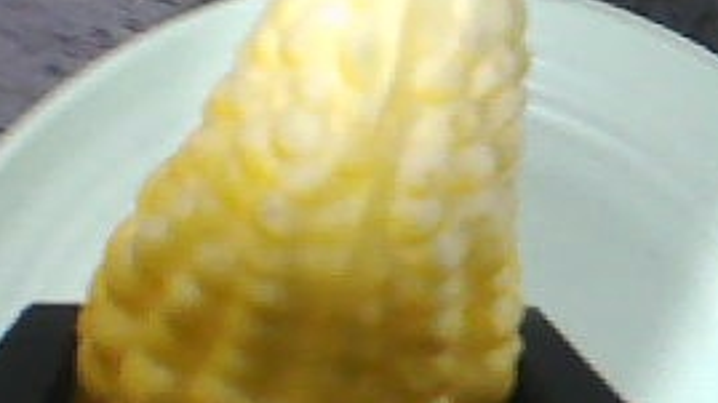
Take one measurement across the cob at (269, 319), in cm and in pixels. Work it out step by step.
Actual size ≈ 3.4 cm
Endpoints: (89, 301), (516, 345)
Apparent size = √((516 − 89)² + (345 − 301)²) = 429 px
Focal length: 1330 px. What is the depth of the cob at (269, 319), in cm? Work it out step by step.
Depth = focal length × actual size / apparent size = 1330 × 3.4 / 429 = 10.5 cm
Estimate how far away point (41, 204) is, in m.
0.233
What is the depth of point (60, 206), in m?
0.235
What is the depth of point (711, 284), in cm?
23.9
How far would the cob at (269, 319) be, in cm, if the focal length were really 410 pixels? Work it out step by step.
Depth = focal length × actual size / apparent size = 410 × 3.4 / 429 = 3.2 cm
